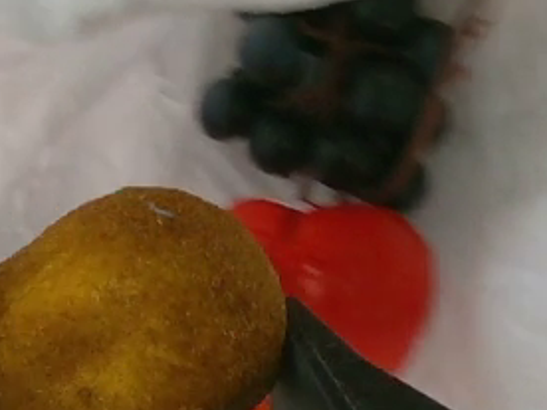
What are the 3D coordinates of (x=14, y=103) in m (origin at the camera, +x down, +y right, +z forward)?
(-0.040, -0.102, 0.297)

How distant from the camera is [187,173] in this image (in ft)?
0.88

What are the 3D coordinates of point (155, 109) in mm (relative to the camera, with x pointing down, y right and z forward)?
(-33, -41, 269)

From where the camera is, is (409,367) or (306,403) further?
(409,367)

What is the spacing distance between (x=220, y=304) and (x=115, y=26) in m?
0.18

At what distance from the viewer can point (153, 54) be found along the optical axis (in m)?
0.27

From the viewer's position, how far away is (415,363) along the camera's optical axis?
0.794ft

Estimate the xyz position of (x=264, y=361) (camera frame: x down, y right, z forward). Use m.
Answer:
(0.025, -0.002, 0.124)

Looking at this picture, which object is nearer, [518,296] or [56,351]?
[56,351]

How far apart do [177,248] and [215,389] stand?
0.02 meters

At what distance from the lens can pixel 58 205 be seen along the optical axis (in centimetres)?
29.4

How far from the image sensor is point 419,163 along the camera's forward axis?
0.750 ft

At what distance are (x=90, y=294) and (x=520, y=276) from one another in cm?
14.7

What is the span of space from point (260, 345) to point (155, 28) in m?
0.17

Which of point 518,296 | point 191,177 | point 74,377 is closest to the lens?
point 74,377

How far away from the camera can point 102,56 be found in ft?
0.91

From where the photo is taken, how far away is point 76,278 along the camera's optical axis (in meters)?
0.12

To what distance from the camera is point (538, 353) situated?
0.743ft

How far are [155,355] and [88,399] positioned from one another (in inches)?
0.45

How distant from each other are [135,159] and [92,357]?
172 millimetres

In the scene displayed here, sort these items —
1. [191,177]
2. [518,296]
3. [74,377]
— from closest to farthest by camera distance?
[74,377]
[518,296]
[191,177]

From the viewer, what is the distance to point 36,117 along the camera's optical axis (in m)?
0.29

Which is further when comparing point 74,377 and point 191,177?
point 191,177
